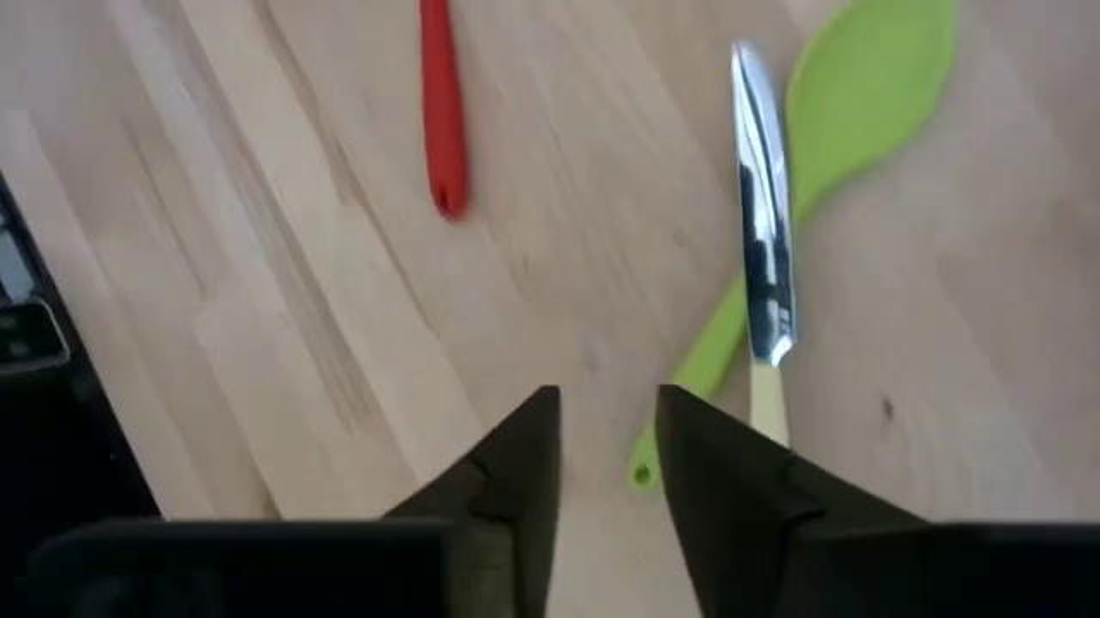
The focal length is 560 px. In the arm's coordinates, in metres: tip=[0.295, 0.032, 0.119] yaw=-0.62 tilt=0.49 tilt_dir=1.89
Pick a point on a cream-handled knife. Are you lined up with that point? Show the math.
Cream-handled knife: at (762, 258)
Going straight down, the gripper lands at: (695, 342)
Error right in the image ≈ 0.023 m
Error up in the image ≈ 0.031 m
Image right, in the arm's axes = (cos(yaw), sin(yaw)) = (cos(-0.62), sin(-0.62)) = (0.814, -0.581)
Image up, in the arm's axes = (-sin(yaw), cos(yaw)) = (0.581, 0.814)
Move = error right × image right + error up × image up = 0.023 × (0.814, -0.581) + 0.031 × (0.581, 0.814) = (0.037, 0.012) m
New position = tip + move = (0.295, 0.032) + (0.037, 0.012) = (0.332, 0.044) m
Distance to move = √(0.037² + 0.012²) = 0.039 m
Lined up (within 0.02 m)? 0.039 ≥ 0.02, so no
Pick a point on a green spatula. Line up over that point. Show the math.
Green spatula: at (844, 119)
Going straight down, the gripper lands at: (695, 342)
Error right in the image ≈ 0.047 m
Error up in the image ≈ 0.077 m
Image right, in the arm's axes = (cos(yaw), sin(yaw)) = (cos(-0.62), sin(-0.62)) = (0.814, -0.581)
Image up, in the arm's axes = (-sin(yaw), cos(yaw)) = (0.581, 0.814)
Move = error right × image right + error up × image up = 0.047 × (0.814, -0.581) + 0.077 × (0.581, 0.814) = (0.083, 0.035) m
New position = tip + move = (0.295, 0.032) + (0.083, 0.035) = (0.378, 0.067) m
Distance to move = √(0.083² + 0.035²) = 0.090 m
Lined up before the move (within 0.02 m)? 0.090 ≥ 0.02, so no
